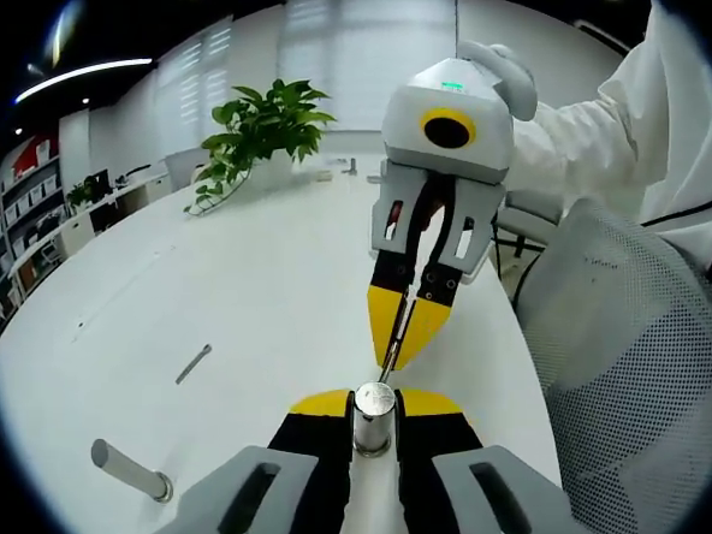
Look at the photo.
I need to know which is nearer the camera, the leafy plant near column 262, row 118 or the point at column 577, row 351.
The point at column 577, row 351.
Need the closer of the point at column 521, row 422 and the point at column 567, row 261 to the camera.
The point at column 521, row 422.
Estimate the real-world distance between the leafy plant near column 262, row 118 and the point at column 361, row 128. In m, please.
1.83 meters.
